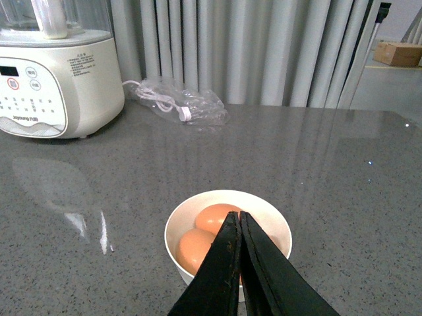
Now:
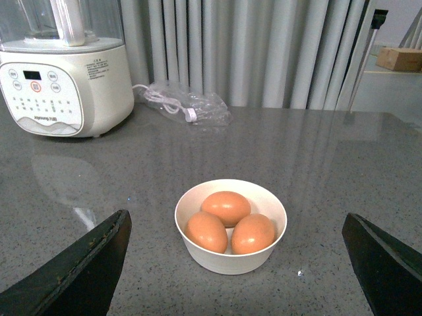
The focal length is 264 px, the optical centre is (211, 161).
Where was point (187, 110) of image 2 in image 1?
[181, 108]
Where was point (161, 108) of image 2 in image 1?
[153, 106]
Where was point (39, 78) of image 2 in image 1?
[17, 74]
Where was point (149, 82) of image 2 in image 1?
[141, 79]
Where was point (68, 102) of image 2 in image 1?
[49, 101]
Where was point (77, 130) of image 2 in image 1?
[61, 131]
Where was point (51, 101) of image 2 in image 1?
[31, 99]
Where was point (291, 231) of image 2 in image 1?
[294, 248]
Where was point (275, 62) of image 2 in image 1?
[274, 58]
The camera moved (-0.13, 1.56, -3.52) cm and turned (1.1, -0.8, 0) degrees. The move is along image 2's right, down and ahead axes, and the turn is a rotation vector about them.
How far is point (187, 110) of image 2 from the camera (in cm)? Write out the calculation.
In image 1: (181, 108)
Lens distortion: small
Without the rotation = (181, 108) rotated by (-1.1, 0.8, 0) degrees = (185, 113)
Shift in y = 113 − 110 = 3 px, too small to triangulate
Depth by eye ≈ 61.1 cm
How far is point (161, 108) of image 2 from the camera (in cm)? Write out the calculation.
In image 1: (153, 106)
Lens distortion: small
Without the rotation = (153, 106) rotated by (-1.1, 0.8, 0) degrees = (157, 111)
Shift in x = 157 − 161 = -4 px, too small to triangulate
Depth by eye ≈ 66.3 cm
